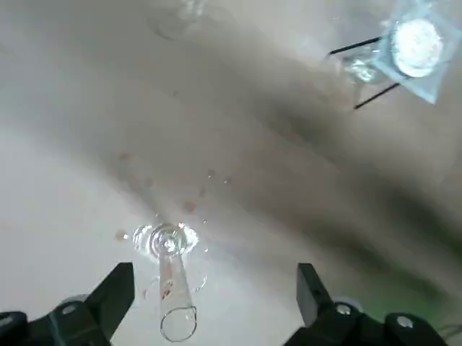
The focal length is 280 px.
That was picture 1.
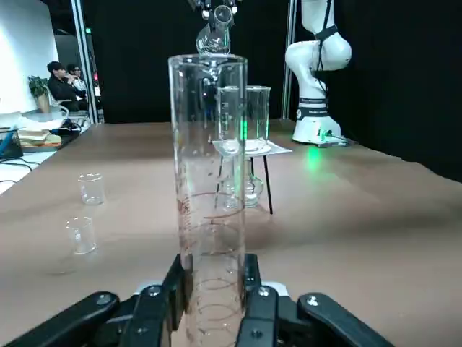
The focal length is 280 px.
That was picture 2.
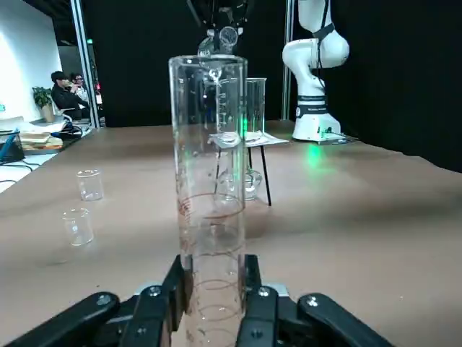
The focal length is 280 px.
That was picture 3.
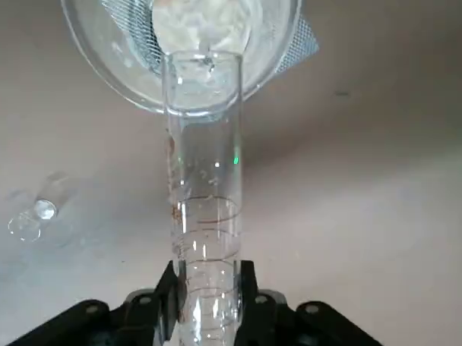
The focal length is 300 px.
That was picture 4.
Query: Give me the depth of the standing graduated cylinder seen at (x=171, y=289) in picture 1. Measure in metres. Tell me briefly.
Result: The depth is 0.278 m.
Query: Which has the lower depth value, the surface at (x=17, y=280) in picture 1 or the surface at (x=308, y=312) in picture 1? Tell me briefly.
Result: Closer: the surface at (x=308, y=312) in picture 1
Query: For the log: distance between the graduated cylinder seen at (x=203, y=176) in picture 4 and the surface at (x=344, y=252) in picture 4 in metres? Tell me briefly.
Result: Roughly 0.420 m in a straight line.
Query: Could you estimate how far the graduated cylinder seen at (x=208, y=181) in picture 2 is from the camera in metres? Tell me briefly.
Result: That's 0.111 m.
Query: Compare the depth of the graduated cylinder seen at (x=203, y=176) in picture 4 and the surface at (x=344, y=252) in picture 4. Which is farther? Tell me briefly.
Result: Farther: the surface at (x=344, y=252) in picture 4
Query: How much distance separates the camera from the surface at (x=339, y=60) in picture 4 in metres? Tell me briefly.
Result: That's 0.362 m.
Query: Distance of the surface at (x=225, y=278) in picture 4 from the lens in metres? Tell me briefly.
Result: Roughly 0.129 m.
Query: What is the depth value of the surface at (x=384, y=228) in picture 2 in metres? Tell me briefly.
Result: Roughly 0.527 m from the viewpoint.
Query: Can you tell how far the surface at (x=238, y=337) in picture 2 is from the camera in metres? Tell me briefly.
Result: Its depth is about 0.077 m.
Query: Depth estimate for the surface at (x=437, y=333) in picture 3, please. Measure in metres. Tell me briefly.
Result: Estimated at 0.280 m.
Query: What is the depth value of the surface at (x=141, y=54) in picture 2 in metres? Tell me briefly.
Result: Looks like 1.474 m.
